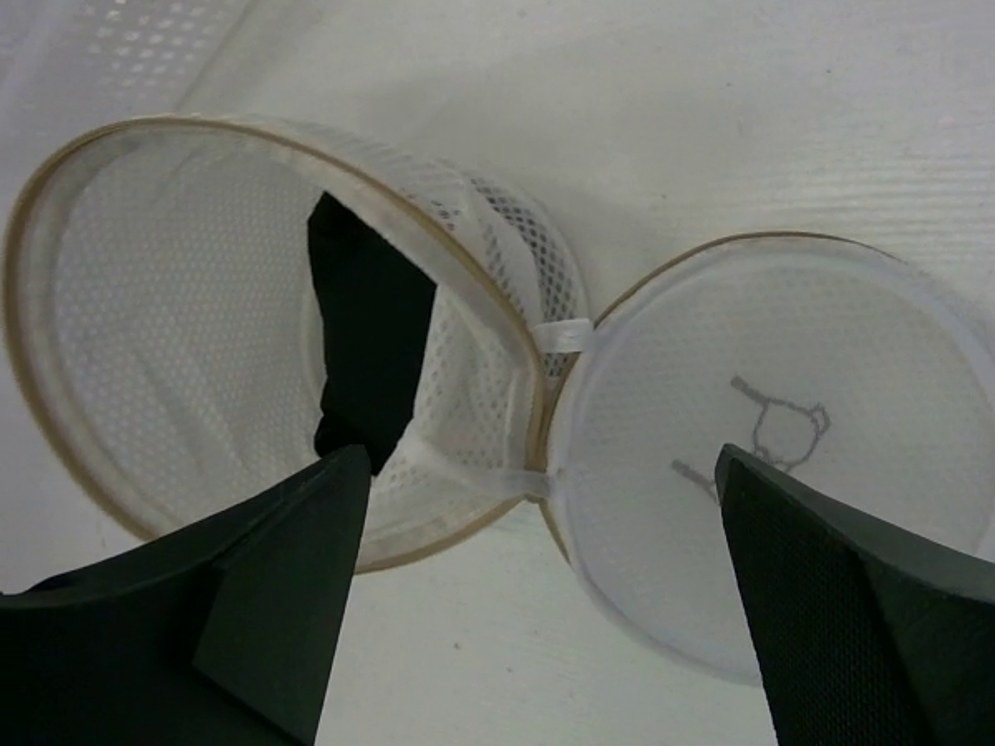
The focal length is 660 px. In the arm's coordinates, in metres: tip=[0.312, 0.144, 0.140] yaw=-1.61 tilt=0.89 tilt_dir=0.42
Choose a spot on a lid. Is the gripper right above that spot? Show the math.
Lid: at (805, 350)
Spot straight below the gripper: (674, 385)
Gap right in the picture ≈ 0.042 m
Gap up in the picture ≈ 0.013 m
Picture right, in the arm's axes = (cos(yaw), sin(yaw)) = (cos(-1.61), sin(-1.61)) = (-0.039, -0.999)
Picture up, in the arm's axes = (-sin(yaw), cos(yaw)) = (0.999, -0.039)
Move = gap right × picture right + gap up × picture up = 0.042 × (-0.039, -0.999) + 0.013 × (0.999, -0.039) = (0.011, -0.042) m
Target = tip + move = (0.312, 0.144) + (0.011, -0.042) = (0.323, 0.102) m
Distance to move = √(0.011² + (-0.042)²) = 0.043 m
Lined up (within 0.02 m)? 0.043 ≥ 0.02, so no
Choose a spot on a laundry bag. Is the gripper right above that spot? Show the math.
Laundry bag: at (163, 322)
Spot straight below the gripper: (674, 385)
Gap right in the picture ≈ -0.172 m
Gap up in the picture ≈ 0.022 m
Picture right, in the arm's axes = (cos(yaw), sin(yaw)) = (cos(-1.61), sin(-1.61)) = (-0.039, -0.999)
Picture up, in the arm's axes = (-sin(yaw), cos(yaw)) = (0.999, -0.039)
Move = gap right × picture right + gap up × picture up = -0.172 × (-0.039, -0.999) + 0.022 × (0.999, -0.039) = (0.029, 0.171) m
Target = tip + move = (0.312, 0.144) + (0.029, 0.171) = (0.341, 0.315) m
Distance to move = √(0.029² + 0.171²) = 0.173 m
Lined up (within 0.02 m)? 0.173 ≥ 0.02, so no
